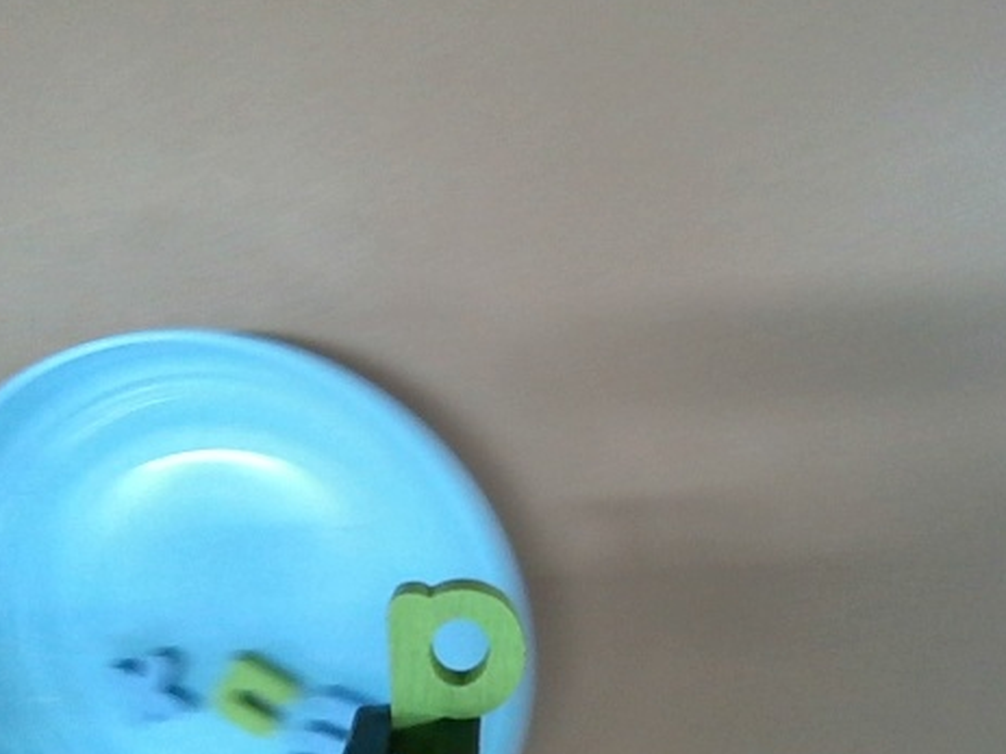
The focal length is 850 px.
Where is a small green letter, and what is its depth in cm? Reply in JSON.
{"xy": [429, 689], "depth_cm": 14.9}
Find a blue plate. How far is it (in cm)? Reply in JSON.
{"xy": [179, 520], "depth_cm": 27.2}
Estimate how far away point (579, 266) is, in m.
0.250
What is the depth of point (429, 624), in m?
0.151
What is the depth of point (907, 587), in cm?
25.9
